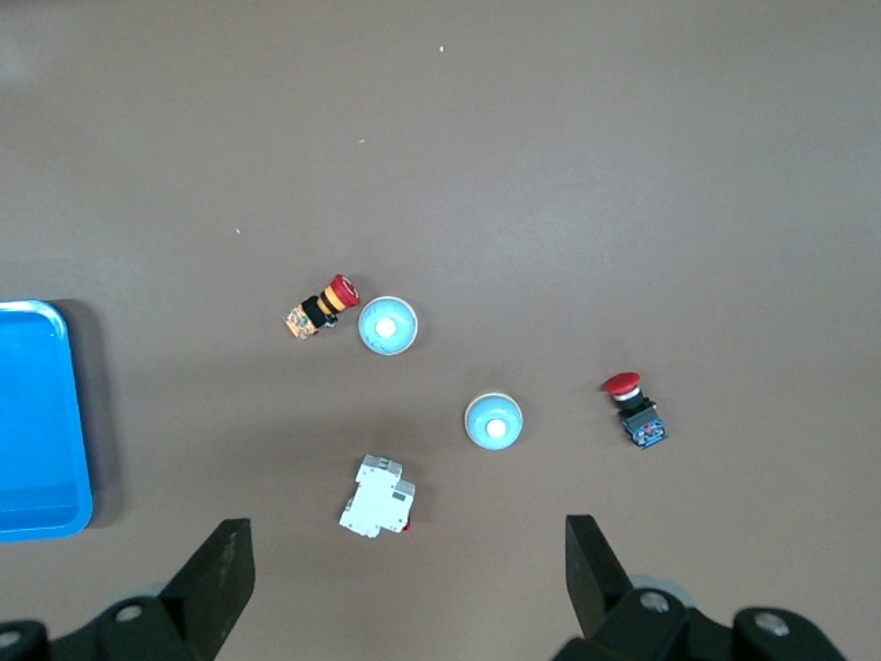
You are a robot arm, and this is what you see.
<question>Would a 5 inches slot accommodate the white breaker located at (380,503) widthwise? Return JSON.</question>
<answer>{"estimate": true}</answer>
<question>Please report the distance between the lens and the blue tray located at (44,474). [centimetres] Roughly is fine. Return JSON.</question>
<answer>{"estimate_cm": 61}</answer>
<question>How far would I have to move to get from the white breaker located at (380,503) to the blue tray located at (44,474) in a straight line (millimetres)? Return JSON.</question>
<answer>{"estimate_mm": 393}</answer>
